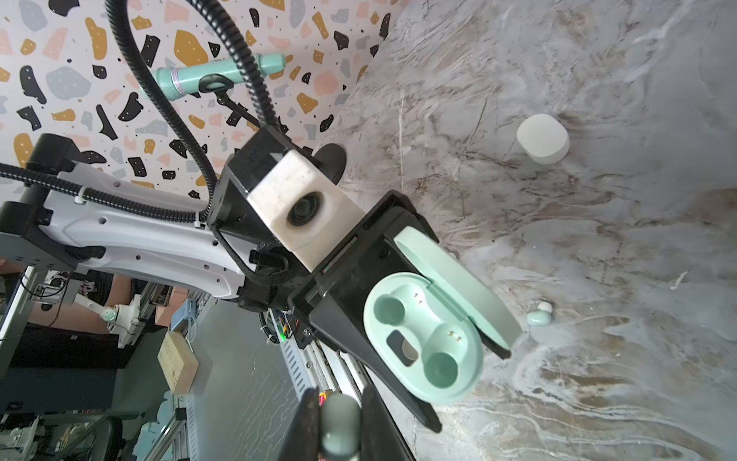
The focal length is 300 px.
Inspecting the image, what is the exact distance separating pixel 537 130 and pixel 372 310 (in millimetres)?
331

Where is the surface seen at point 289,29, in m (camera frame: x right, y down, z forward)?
(-0.173, -0.405, 0.626)

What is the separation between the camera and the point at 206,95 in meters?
0.60

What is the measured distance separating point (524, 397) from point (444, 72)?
18.33 inches

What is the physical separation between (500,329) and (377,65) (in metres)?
0.67

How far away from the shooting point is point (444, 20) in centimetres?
57.0

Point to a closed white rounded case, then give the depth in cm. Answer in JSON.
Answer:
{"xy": [543, 137], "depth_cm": 36.2}

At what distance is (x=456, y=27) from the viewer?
542 millimetres

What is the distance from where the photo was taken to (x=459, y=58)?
0.52m

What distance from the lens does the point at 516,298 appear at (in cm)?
34.8

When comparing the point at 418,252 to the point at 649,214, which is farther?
the point at 649,214

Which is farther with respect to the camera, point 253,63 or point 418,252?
point 253,63

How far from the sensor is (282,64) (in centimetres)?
42.5

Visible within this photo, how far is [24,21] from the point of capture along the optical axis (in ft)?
1.38

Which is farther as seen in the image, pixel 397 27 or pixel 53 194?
pixel 397 27

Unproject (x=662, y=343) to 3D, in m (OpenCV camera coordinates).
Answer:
(0.245, 0.090, 0.271)

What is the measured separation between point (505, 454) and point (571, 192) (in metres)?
0.27

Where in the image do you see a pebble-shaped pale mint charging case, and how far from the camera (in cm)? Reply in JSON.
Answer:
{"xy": [425, 338], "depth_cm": 13.4}

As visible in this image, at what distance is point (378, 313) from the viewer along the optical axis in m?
0.15
